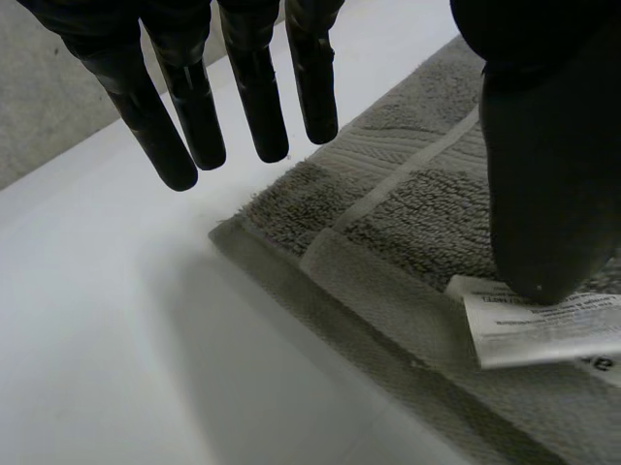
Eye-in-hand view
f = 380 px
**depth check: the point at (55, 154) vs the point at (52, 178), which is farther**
the point at (55, 154)

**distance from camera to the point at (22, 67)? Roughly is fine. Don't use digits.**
forty-five centimetres

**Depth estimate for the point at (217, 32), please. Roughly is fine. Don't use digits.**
fifty-six centimetres

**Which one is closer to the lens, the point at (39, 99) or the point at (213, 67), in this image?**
the point at (39, 99)

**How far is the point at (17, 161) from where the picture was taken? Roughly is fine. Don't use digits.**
forty-seven centimetres

